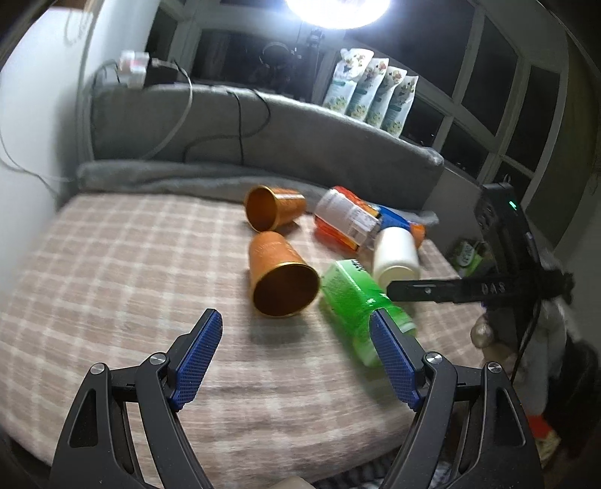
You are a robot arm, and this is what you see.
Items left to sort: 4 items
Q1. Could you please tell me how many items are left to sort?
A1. There are 4 items left to sort.

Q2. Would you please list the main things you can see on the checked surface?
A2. Two orange-brown cups and several bottles

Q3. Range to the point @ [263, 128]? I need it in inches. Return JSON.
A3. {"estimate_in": 14.9}

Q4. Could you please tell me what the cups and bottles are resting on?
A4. A checked cloth surface

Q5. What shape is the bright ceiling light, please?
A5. Rounded

